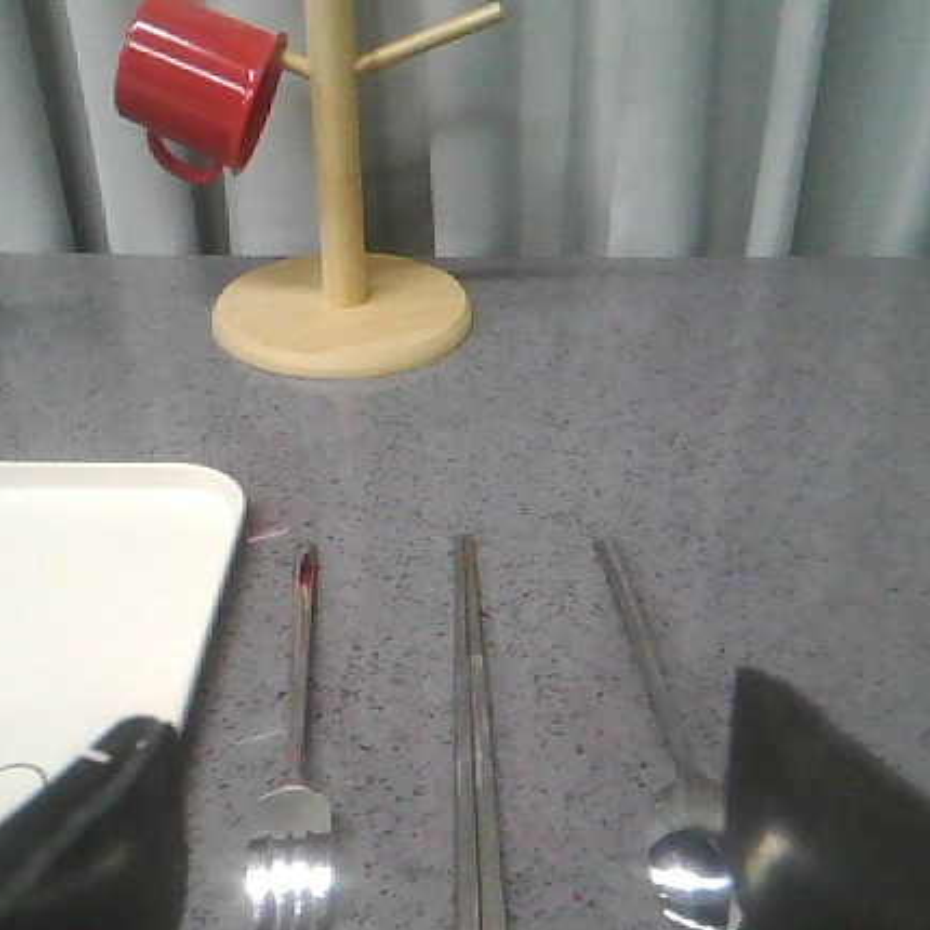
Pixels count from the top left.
If the gripper must avoid moving toward the spoon seen at <691, 874>, should it shift left or right in the camera image?
Answer:
Left.
If a wiper moved rightward across the whole photo, which would it pass later, the fork seen at <290, 820> or the spoon seen at <691, 874>?
Answer:
The spoon.
